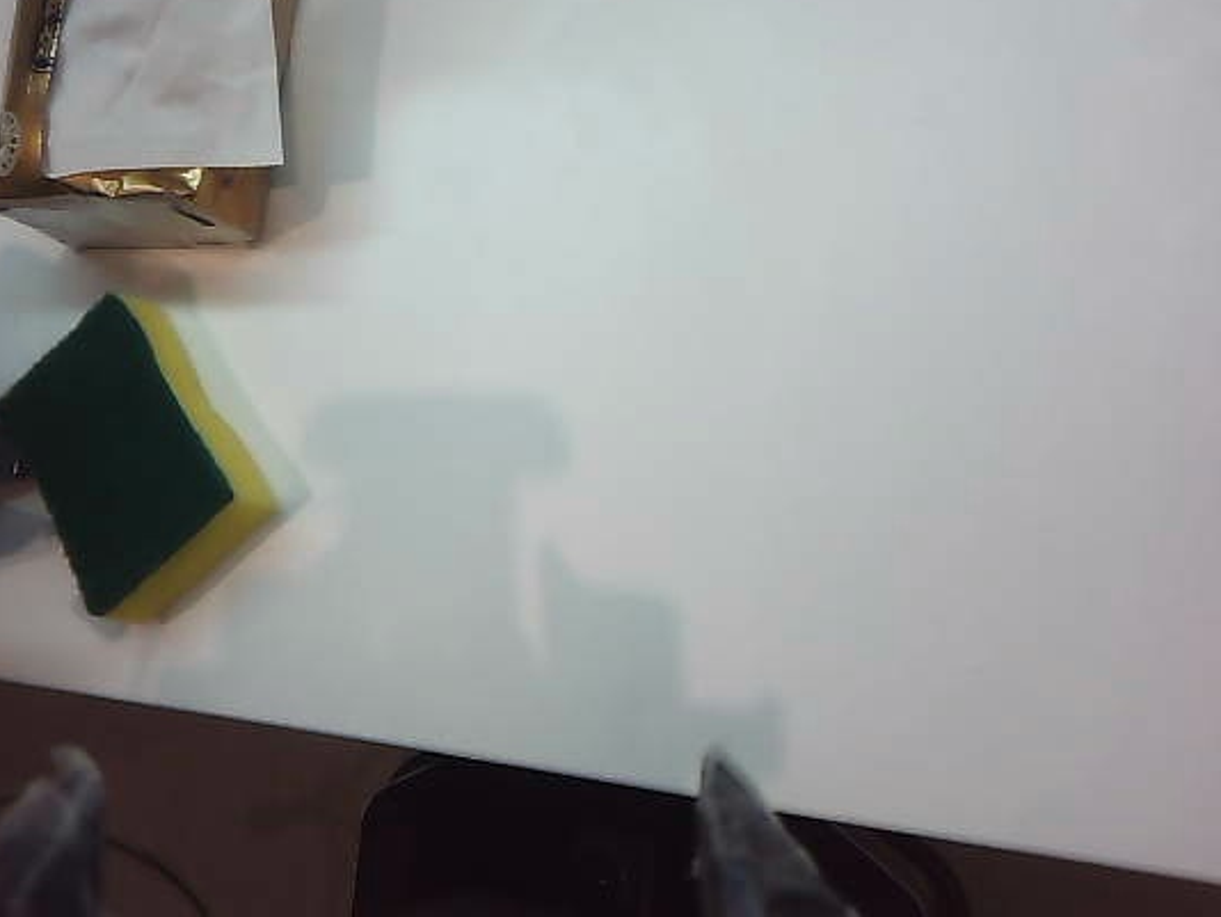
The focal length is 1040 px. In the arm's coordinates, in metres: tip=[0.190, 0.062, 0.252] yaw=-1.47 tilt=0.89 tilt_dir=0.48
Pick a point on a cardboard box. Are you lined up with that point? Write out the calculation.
Cardboard box: at (147, 206)
Going straight down, the gripper lands at: (809, 689)
Gap right in the picture ≈ -0.216 m
Gap up in the picture ≈ 0.161 m
Picture right, in the arm's axes = (cos(yaw), sin(yaw)) = (cos(-1.47), sin(-1.47)) = (0.101, -0.995)
Picture up, in the arm's axes = (-sin(yaw), cos(yaw)) = (0.995, 0.101)
Move = gap right × picture right + gap up × picture up = -0.216 × (0.101, -0.995) + 0.161 × (0.995, 0.101) = (0.138, 0.231) m
Target = tip + move = (0.190, 0.062) + (0.138, 0.231) = (0.328, 0.293) m
Length of the move = √(0.138² + 0.231²) = 0.269 m
Lined up (within 0.02 m)? 0.269 ≥ 0.02, so no
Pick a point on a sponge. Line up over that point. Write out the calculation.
Sponge: at (152, 483)
Going straight down, the gripper lands at: (809, 689)
Gap right in the picture ≈ -0.220 m
Gap up in the picture ≈ 0.062 m
Picture right, in the arm's axes = (cos(yaw), sin(yaw)) = (cos(-1.47), sin(-1.47)) = (0.101, -0.995)
Picture up, in the arm's axes = (-sin(yaw), cos(yaw)) = (0.995, 0.101)
Move = gap right × picture right + gap up × picture up = -0.220 × (0.101, -0.995) + 0.062 × (0.995, 0.101) = (0.039, 0.225) m
Target = tip + move = (0.190, 0.062) + (0.039, 0.225) = (0.229, 0.287) m
Length of the move = √(0.039² + 0.225²) = 0.228 m
Lined up already (within 0.02 m)? 0.228 ≥ 0.02, so no
